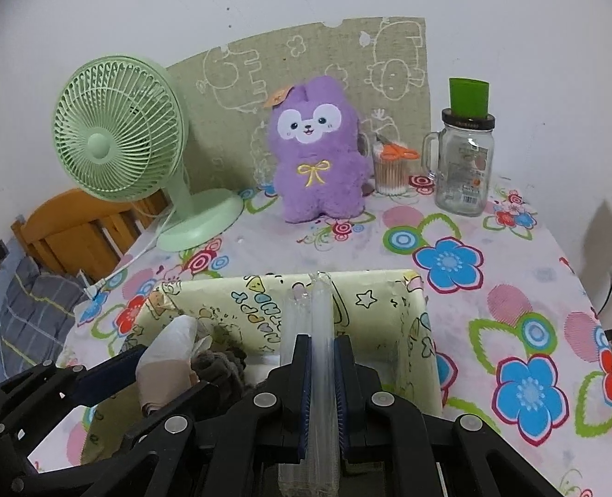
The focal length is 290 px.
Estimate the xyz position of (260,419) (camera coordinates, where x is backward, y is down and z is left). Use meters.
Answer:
(-0.067, 0.047, 0.013)

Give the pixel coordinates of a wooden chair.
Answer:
[74,229]

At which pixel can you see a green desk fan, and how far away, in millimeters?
(129,155), 289 millimeters

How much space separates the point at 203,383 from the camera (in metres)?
0.113

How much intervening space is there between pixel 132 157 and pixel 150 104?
2.76 inches

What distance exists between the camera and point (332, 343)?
0.409 ft

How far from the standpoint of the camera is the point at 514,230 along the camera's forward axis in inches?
12.24

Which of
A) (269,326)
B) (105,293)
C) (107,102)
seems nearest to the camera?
(269,326)

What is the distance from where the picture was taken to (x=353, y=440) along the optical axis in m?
0.063

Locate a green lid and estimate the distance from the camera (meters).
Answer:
(468, 98), 0.267 meters

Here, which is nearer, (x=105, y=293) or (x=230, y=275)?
(x=230, y=275)

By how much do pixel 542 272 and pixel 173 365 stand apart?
36.5 cm

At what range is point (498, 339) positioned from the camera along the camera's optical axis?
20.5 centimetres

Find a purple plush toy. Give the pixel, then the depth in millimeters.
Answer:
[316,150], 364 millimeters

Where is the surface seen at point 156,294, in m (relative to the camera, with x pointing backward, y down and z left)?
(-0.198, 0.033, 0.117)

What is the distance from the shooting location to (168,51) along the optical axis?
38.4 cm

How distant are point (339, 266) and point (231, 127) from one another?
0.336 metres

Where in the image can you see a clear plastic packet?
(319,326)

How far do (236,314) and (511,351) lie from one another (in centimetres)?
23.7

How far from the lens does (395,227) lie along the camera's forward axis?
36.0 centimetres

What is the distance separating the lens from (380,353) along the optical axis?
208mm

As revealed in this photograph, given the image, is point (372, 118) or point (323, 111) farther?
point (372, 118)
